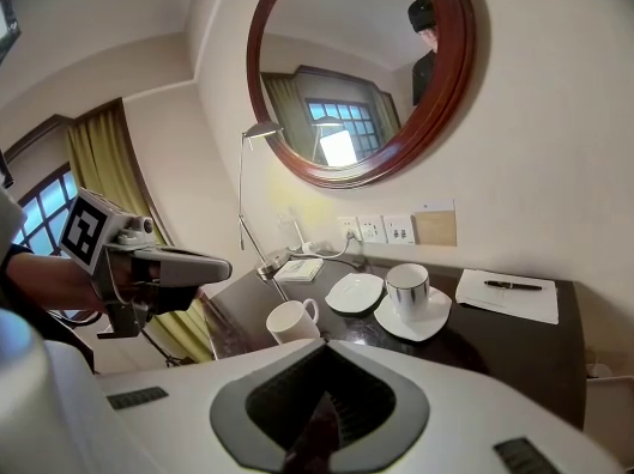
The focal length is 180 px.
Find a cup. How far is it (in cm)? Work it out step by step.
Position in the image: (408, 281)
Edge pixels: (388, 294), (428, 290)
Span in pixels = sqrt((428 - 388)**2 + (294 - 290)**2) = 40 px
Actual span ~ 6.7 cm
Distance = focal length * actual span / span in pixels = 180 * 6.7 / 40 = 30.1 cm
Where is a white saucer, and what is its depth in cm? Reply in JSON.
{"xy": [356, 291], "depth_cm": 45.9}
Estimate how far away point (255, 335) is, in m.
0.440
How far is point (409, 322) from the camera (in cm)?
31.8
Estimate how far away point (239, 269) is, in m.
1.383
